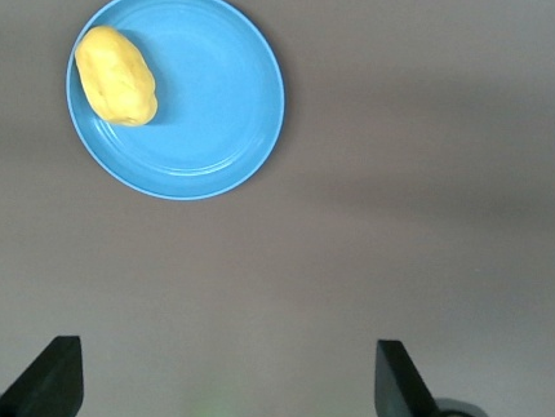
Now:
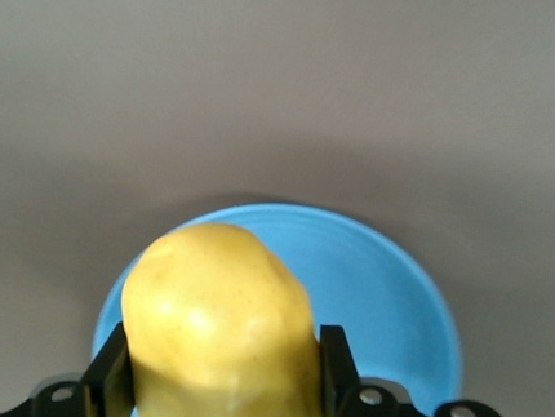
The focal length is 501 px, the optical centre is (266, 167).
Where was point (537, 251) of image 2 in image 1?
[331, 8]
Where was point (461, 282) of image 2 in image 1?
[287, 34]
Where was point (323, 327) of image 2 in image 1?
on the gripper
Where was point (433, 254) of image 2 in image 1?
[266, 18]
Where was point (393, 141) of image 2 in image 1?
out of view
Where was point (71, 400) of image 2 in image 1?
on the gripper
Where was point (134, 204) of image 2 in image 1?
[80, 5]
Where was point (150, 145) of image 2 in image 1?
out of view
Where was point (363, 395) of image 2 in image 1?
on the gripper
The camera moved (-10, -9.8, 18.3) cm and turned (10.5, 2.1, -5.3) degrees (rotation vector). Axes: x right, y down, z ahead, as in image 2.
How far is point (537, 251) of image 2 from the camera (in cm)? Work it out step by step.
Same point in image 1: (331, 8)
Lens distortion: small
With the camera's turn undone = (331, 8) rotated by (-10.5, -2.1, 5.3) degrees = (320, 110)
Parallax in x = 320 - 537 = -217 px
Pixels from centre = 320 - 266 = 54 px
Depth = (focal length * move right - pixels from centre * move ahead) / parallax = (501 * (-10) - 54 * 18.3) / (-217) = (-5010 - 988.2) / (-217) = -5998.2 / (-217) = 27.6 cm
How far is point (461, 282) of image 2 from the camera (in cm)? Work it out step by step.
Same point in image 1: (287, 34)
Lens distortion: small
With the camera's turn undone = (287, 34) rotated by (-10.5, -2.1, 5.3) degrees = (276, 130)
Parallax in x = 276 - 461 = -185 px
Pixels from centre = 276 - 266 = 10 px
Depth = (focal length * move right - pixels from centre * move ahead) / parallax = (501 * (-10) - 10 * 18.3) / (-185) = (-5010 - 183) / (-185) = -5193 / (-185) = 28.1 cm
